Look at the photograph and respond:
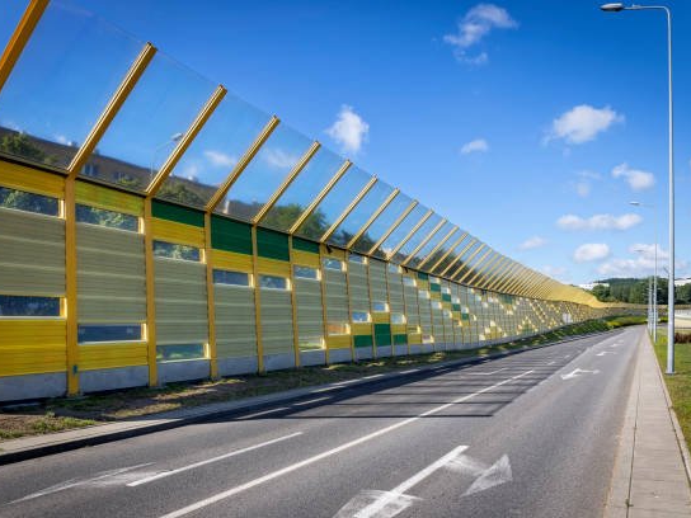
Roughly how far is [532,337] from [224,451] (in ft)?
229

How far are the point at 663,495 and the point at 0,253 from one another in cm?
1226

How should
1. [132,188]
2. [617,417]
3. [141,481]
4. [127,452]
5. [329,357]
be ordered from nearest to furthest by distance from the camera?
[141,481] → [127,452] → [617,417] → [132,188] → [329,357]

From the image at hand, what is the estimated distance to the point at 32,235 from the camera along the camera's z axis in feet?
39.2

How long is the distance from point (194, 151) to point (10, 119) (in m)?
5.06

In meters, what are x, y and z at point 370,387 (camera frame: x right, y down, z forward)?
(0.78, 4.09, 17.26)

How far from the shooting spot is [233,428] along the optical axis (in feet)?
33.6

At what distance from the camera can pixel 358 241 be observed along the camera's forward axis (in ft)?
87.8

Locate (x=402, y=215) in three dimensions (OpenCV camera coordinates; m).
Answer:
(3.01, -2.34, 29.10)

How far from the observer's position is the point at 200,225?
1723cm

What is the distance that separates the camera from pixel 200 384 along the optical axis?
51.8 ft

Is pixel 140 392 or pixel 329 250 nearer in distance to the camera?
pixel 140 392

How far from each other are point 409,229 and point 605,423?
2055cm

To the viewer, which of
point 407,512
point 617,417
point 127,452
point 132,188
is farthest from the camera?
point 132,188

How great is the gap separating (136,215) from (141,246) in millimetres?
890

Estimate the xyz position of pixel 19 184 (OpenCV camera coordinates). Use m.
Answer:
(-7.19, -1.64, 11.83)

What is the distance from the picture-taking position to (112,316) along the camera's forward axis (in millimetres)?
13571

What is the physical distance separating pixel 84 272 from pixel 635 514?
40.0 ft

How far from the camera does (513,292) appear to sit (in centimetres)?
6271

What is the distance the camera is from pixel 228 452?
26.7 feet

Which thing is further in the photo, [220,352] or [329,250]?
[329,250]

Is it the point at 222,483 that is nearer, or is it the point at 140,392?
the point at 222,483

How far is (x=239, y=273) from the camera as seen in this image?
1916 cm
